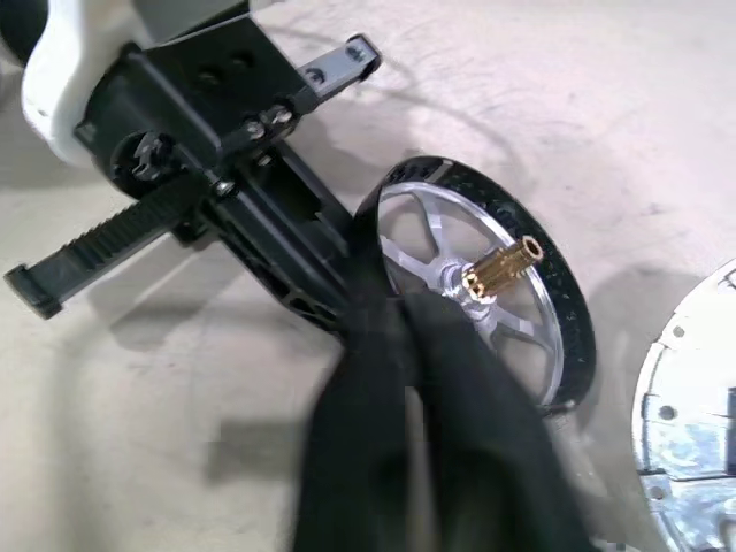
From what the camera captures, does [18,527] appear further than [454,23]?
No

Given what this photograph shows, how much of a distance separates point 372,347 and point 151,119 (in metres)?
0.076

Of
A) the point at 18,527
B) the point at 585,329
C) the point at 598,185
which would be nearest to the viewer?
the point at 18,527

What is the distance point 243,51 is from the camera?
0.113 m

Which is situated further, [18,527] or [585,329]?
[585,329]

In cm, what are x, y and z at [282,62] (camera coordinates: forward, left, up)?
(11.7, 2.0, 5.5)

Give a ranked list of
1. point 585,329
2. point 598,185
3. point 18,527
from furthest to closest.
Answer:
point 598,185, point 585,329, point 18,527

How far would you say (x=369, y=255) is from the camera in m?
0.115

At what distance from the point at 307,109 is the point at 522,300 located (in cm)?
9.8

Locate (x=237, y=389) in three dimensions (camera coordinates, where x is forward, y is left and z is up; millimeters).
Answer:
(132, 36, -32)

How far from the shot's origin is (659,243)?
0.666 ft

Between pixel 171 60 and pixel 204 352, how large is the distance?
0.259ft

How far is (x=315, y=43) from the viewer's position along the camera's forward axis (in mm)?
225

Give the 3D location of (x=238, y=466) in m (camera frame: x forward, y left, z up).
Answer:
(0.122, 0.033, -0.051)

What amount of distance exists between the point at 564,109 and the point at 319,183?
17.5cm

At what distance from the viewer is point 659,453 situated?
0.355 feet

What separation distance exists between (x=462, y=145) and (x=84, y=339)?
168 mm

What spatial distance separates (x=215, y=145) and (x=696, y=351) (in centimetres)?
12.7

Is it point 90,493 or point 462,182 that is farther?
point 462,182

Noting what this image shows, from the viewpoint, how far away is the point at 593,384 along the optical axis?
163 mm

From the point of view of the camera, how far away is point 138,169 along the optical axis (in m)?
0.117

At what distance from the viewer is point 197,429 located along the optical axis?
0.125 metres

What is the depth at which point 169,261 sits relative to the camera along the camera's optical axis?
0.148 meters
